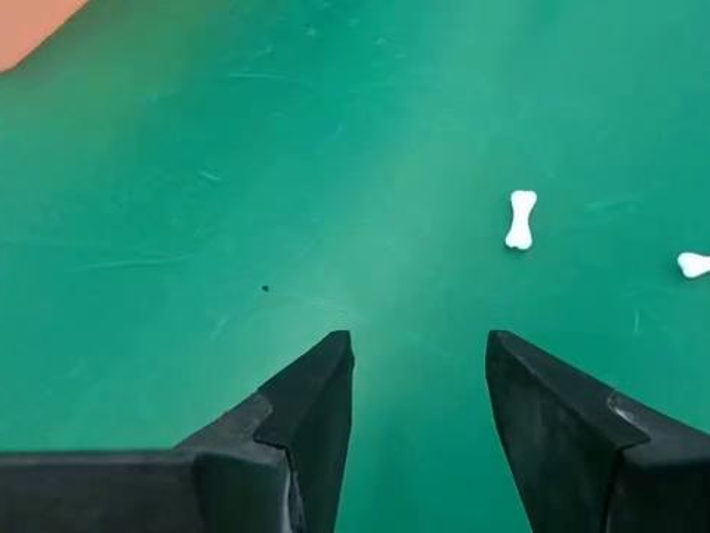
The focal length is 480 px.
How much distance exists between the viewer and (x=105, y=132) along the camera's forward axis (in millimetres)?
217

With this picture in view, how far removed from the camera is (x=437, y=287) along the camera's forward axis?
0.597ft

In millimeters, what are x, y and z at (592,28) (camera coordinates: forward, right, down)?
(233, 119, -118)

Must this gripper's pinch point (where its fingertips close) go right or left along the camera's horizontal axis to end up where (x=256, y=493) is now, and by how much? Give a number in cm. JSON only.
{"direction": "left", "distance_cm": 2.5}

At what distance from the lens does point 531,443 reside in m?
0.081

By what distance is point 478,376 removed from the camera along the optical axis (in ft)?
0.552

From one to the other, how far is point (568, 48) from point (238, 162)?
0.167 m

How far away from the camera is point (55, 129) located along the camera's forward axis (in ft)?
0.718

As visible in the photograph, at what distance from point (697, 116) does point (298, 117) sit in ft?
0.594

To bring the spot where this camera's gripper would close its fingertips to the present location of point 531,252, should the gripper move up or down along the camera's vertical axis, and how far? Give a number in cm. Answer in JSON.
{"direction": "up", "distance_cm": 2.5}

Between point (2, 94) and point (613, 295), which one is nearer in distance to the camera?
point (613, 295)

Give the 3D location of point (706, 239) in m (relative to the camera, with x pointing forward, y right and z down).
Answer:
(0.185, 0.142, -0.011)

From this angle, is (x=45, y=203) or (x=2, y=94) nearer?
(x=45, y=203)

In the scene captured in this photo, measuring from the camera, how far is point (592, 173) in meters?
0.199

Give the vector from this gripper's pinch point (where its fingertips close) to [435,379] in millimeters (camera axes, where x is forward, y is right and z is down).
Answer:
(60, 14, 20)

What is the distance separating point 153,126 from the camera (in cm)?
21.8

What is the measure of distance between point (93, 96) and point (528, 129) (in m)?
0.199

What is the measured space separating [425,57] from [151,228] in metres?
0.147

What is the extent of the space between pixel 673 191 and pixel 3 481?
0.230 metres

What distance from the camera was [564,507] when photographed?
0.231 feet

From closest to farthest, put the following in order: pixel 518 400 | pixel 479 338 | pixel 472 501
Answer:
pixel 518 400 < pixel 472 501 < pixel 479 338

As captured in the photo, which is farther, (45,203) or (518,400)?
(45,203)

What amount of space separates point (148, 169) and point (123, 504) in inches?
7.66

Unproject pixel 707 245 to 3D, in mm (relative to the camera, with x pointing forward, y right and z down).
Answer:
(184, 141, -9)

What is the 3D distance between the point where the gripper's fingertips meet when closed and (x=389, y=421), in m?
0.064

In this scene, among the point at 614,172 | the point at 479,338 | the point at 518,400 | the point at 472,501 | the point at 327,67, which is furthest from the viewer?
the point at 327,67

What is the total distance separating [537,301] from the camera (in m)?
0.178
